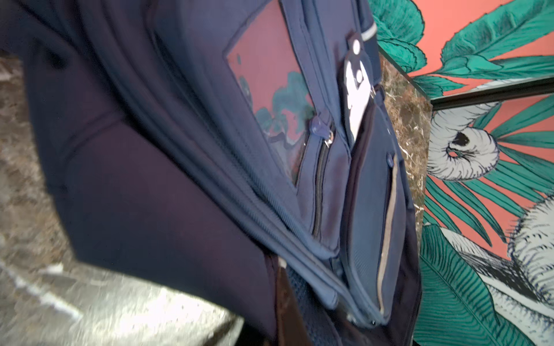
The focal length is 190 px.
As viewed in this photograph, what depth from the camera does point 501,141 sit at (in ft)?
1.745

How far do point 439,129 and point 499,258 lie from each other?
1.213ft

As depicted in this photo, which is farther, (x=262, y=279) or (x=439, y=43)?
(x=439, y=43)

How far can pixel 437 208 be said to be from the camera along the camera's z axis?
62.5cm

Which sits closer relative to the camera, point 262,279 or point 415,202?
point 262,279

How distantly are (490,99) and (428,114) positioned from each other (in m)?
0.155

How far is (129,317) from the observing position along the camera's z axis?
0.167 metres

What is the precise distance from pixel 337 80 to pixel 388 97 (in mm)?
313

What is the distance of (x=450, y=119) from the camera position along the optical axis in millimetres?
626

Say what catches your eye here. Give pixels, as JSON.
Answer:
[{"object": "bag", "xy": [179, 150]}]

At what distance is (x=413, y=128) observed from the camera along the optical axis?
518 millimetres

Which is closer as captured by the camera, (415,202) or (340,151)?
(340,151)

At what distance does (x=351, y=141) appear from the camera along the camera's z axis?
19.9cm

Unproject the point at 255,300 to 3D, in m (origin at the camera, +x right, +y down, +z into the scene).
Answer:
(-0.006, 0.046, 0.072)

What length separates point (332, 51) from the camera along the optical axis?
182 millimetres

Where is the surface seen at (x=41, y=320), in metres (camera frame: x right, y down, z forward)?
(-0.163, 0.102, 0.137)

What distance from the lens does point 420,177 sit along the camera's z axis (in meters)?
0.559

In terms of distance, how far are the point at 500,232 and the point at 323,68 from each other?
69.9 cm
